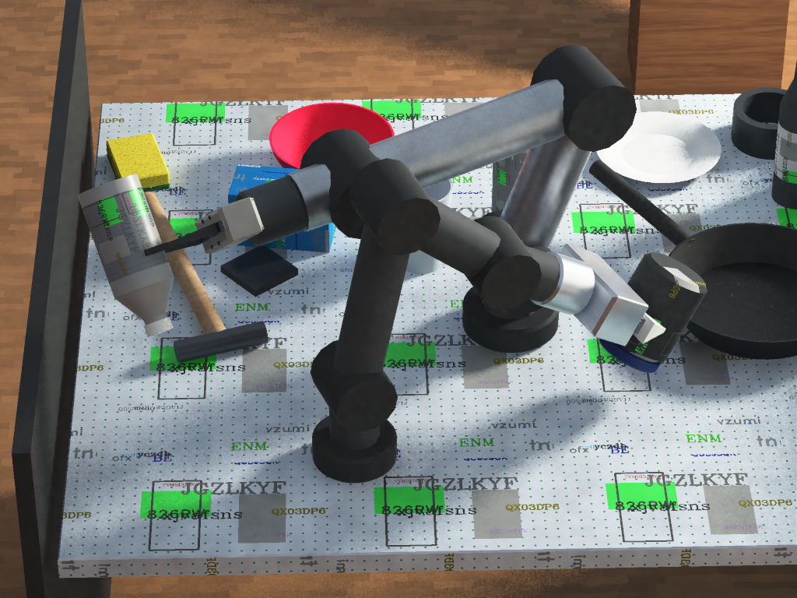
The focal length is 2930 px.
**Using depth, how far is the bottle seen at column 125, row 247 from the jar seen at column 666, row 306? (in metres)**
0.63 metres.

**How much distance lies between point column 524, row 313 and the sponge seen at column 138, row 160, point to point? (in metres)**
0.60 metres.

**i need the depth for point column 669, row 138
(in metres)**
3.86 metres.

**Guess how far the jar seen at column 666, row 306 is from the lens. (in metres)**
3.36 metres.

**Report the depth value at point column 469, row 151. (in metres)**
3.32 metres.

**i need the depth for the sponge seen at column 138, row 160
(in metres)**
3.78 metres.

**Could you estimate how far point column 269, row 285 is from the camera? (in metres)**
3.60 metres.

